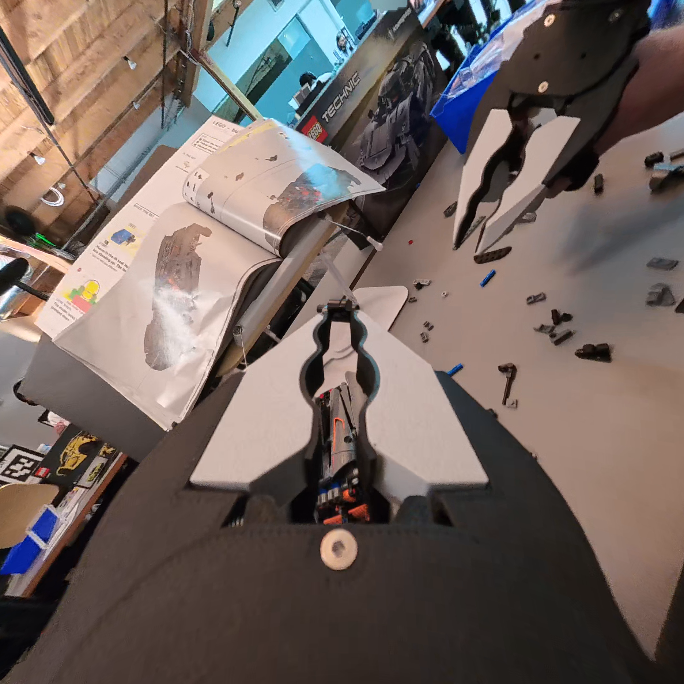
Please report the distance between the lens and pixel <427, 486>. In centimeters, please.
6.2
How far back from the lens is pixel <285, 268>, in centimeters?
37.8
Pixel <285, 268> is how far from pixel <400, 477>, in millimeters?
348
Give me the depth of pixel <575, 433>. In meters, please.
0.223
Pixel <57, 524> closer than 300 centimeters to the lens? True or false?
true
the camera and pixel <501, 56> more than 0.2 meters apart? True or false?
true
